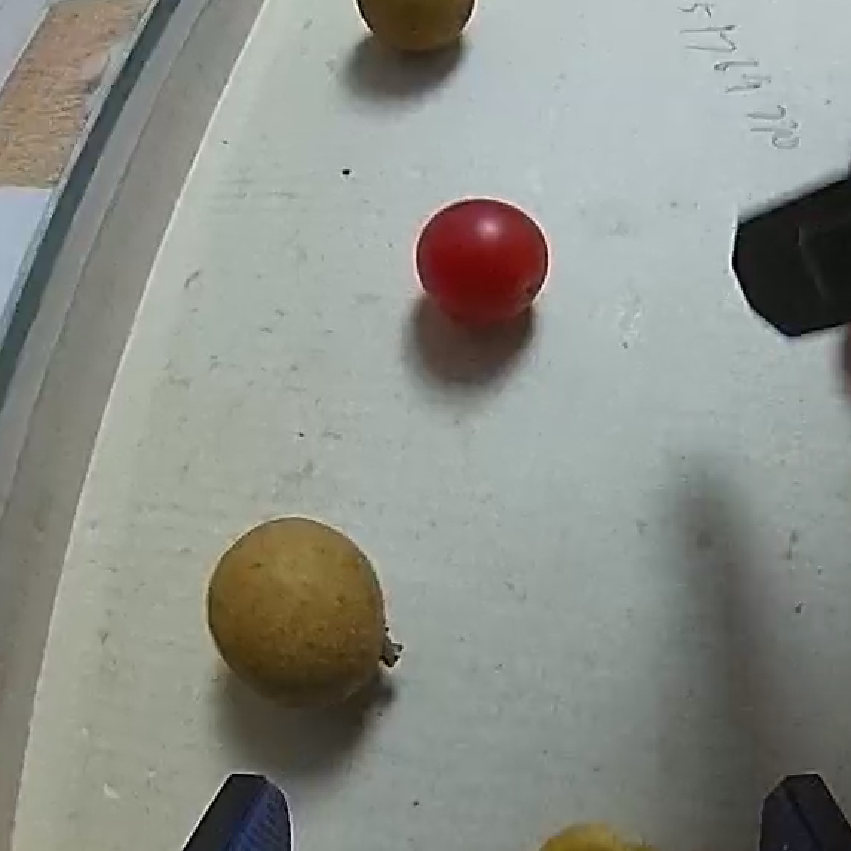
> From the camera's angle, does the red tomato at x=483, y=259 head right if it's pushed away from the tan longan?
Yes
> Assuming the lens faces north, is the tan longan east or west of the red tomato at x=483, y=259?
West
